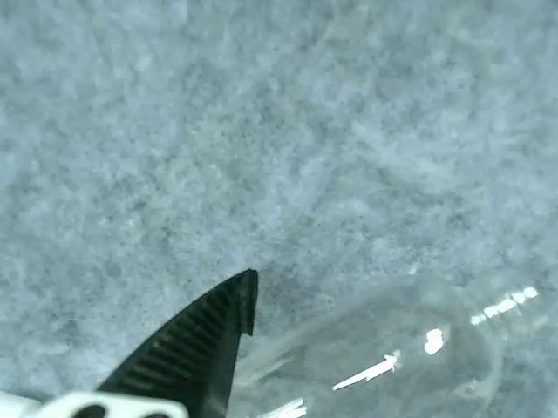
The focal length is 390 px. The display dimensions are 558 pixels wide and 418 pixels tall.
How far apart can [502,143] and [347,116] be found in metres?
0.04

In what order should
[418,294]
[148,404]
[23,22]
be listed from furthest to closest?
[418,294] → [23,22] → [148,404]

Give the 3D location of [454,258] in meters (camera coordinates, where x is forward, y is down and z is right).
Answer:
(0.121, 0.015, 0.051)

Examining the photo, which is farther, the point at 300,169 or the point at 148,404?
the point at 300,169

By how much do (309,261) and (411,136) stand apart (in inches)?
1.89

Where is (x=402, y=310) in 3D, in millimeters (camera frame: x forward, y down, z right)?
(124, 32, 36)

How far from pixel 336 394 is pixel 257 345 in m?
0.03

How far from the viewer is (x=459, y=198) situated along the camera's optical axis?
114mm

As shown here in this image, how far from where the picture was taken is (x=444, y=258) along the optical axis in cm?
12.2

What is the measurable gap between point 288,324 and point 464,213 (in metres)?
0.07

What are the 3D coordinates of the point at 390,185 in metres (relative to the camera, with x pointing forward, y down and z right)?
(0.113, -0.007, 0.029)

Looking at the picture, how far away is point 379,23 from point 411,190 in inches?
1.79

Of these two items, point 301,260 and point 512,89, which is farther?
point 301,260

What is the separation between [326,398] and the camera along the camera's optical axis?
0.447ft

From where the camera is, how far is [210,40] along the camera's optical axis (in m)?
0.10

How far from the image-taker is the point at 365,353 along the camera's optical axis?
12.9 centimetres

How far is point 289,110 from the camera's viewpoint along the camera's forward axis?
0.11m

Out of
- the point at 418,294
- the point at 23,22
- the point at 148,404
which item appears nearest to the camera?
the point at 148,404

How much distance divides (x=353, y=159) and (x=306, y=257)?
0.112ft

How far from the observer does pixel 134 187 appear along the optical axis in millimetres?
116

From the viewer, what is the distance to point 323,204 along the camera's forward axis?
0.12m

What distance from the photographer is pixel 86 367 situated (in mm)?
143

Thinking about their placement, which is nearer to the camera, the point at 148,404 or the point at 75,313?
the point at 148,404
